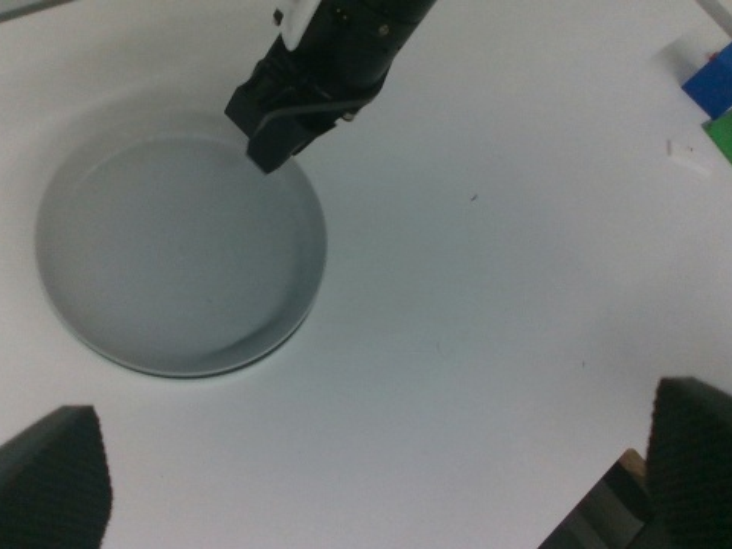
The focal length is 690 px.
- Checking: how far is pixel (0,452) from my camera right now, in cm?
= 9.8
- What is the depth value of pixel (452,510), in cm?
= 46.2
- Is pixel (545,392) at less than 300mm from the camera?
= Nope.
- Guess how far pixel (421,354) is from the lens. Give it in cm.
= 50.5
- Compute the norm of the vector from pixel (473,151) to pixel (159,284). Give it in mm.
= 297
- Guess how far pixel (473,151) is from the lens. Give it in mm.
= 607
